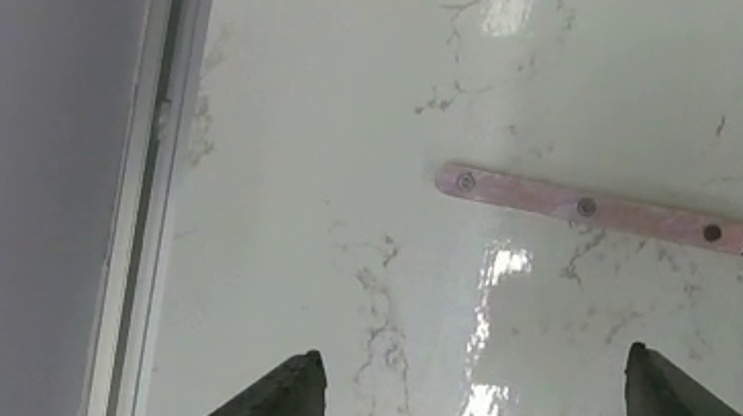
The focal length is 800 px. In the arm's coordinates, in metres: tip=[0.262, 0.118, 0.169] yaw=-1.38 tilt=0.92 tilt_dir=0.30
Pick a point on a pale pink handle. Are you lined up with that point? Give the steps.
Pale pink handle: pixel (680, 227)
Going straight down, the gripper lands at: (538, 334)
Gap right in the image ≈ 0.052 m
Gap up in the image ≈ 0.039 m
Image right, in the arm's axes = (cos(yaw), sin(yaw)) = (cos(-1.38), sin(-1.38)) = (0.190, -0.982)
Image up, in the arm's axes = (-sin(yaw), cos(yaw)) = (0.982, 0.190)
Move = gap right × image right + gap up × image up = 0.052 × (0.190, -0.982) + 0.039 × (0.982, 0.190) = (0.048, -0.044) m
Goal = tip + move = (0.262, 0.118) + (0.048, -0.044) = (0.310, 0.074) m
Distance to move = √(0.048² + (-0.044)²) = 0.065 m
Lined up (within 0.02 m)? 0.065 ≥ 0.02, so no
